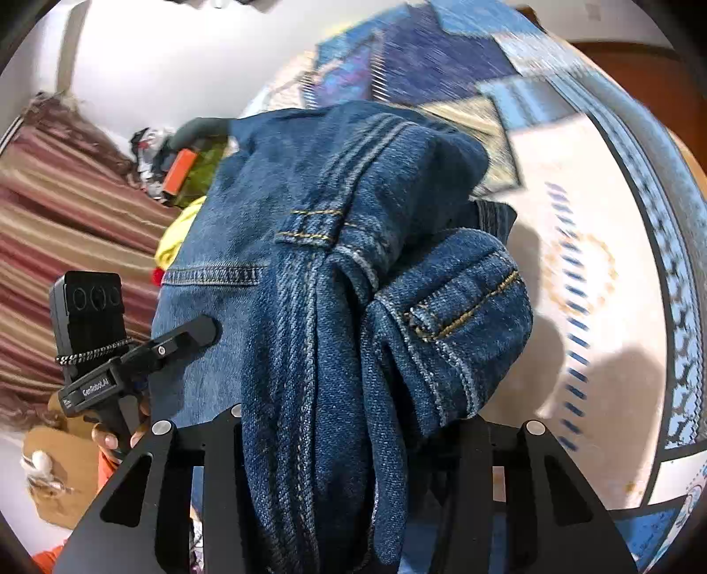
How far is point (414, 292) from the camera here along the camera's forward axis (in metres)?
0.070

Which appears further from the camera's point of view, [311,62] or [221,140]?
[221,140]

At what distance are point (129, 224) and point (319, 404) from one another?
2.027 meters

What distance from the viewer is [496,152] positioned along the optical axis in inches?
7.18

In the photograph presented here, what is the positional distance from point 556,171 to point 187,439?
0.825 ft

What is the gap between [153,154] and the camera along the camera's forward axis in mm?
1218

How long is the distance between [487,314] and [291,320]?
0.054 m

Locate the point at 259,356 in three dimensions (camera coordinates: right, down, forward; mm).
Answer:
(-22, 17, 67)

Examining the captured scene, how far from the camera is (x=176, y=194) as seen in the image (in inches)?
53.98

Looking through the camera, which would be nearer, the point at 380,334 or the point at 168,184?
the point at 380,334

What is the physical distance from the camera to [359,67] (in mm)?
330

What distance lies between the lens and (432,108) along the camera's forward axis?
25.7 centimetres

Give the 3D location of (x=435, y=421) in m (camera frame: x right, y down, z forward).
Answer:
(0.024, 0.034, 0.063)

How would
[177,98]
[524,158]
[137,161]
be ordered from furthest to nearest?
[137,161] → [177,98] → [524,158]

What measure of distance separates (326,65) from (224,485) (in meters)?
0.635

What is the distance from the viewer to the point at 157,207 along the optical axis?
1501 millimetres

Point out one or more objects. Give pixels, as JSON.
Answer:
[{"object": "patterned bedspread", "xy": [587, 247]}]

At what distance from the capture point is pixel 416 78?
0.282 meters
